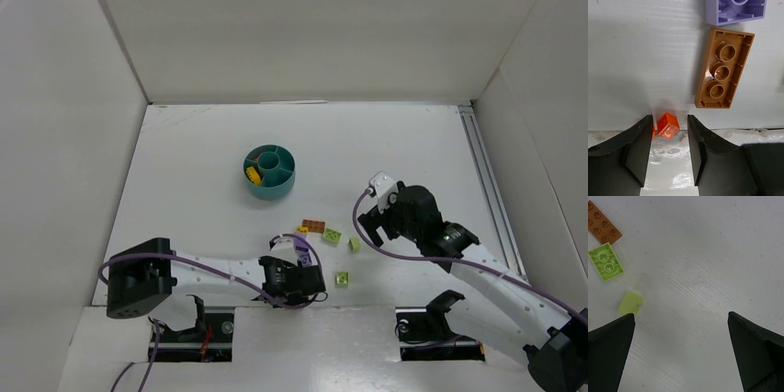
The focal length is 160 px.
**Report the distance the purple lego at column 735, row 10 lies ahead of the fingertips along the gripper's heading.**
2.8 cm

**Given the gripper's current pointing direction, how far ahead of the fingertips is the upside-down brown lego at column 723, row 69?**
1.8 cm

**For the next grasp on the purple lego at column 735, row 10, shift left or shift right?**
right

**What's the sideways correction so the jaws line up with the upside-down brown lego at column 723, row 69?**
right by 4.4 cm

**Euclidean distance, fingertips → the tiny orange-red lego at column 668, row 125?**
1.0 cm

